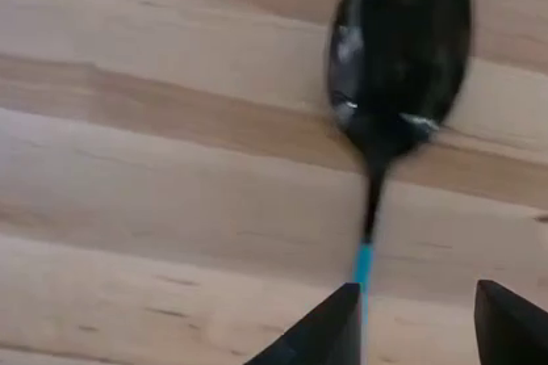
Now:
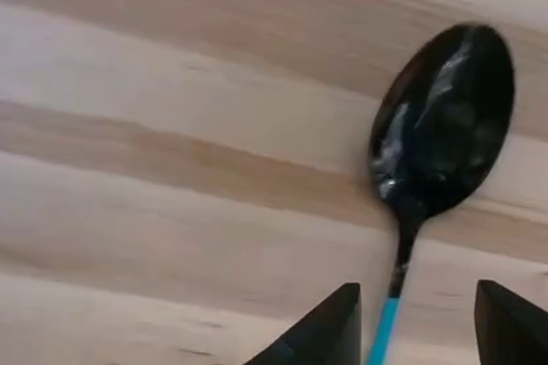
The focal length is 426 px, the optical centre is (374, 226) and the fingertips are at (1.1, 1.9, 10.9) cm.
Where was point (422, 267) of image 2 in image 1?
[397, 212]
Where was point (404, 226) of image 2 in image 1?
[371, 167]
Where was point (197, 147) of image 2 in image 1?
[155, 88]
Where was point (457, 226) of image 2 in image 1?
[430, 166]
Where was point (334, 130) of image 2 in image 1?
[290, 64]
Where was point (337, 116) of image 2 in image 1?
[292, 49]
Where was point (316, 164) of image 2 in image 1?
[277, 103]
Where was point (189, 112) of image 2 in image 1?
[144, 50]
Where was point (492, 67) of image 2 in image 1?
out of view
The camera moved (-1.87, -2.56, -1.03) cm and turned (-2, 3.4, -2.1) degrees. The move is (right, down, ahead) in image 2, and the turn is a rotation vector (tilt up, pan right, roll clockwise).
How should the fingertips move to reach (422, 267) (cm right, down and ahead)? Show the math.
Match in image 1: (397, 212)
Lens distortion: small
Without the rotation = (397, 212) rotated by (2, -3.4, 2.1) degrees = (372, 198)
Parallax in y = 198 - 267 = -69 px
Pixels from centre = 198 - 226 = -28 px
Depth = (focal length * move down - pixels from centre * move ahead) / parallax = (426 * (-2.56) - (-28) * (-1.03)) / (-69) = (-1090.56 - 28.84) / (-69) = -1119.4 / (-69) = 16.2 cm
Right of the camera = (x - centre x) * depth / focal length = (422 - 374) * 16.2 / 426 = 1.8 cm
Down from the camera = (y - centre y) * depth / focal length = (267 - 226) * 16.2 / 426 = 1.6 cm
Offset = (right, down, depth) - fingertips = (1.8, 1.6, 16.2) - (1.1, 1.9, 10.9) = (0.7, -0.3, 5.3) cm
Between the fingers? no
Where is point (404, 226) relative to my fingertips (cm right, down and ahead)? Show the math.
Match in image 1: (371, 167)
Lens distortion: small
Without the rotation = (371, 167) rotated by (2, -3.4, 2.1) degrees = (348, 151)
Parallax in y = 151 - 226 = -75 px
Pixels from centre = 151 - 226 = -75 px
Depth = (focal length * move down - pixels from centre * move ahead) / parallax = (426 * (-2.56) - (-75) * (-1.03)) / (-75) = (-1090.56 - 77.25) / (-75) = -1167.81 / (-75) = 15.6 cm
Right of the camera = (x - centre x) * depth / focal length = (404 - 374) * 15.6 / 426 = 1.1 cm
Down from the camera = (y - centre y) * depth / focal length = (226 - 226) * 15.6 / 426 = 0.0 cm
Offset = (right, down, depth) - fingertips = (1.1, 0.0, 15.6) - (1.1, 1.9, 10.9) = (0.0, -1.9, 4.7) cm
Between the fingers? no
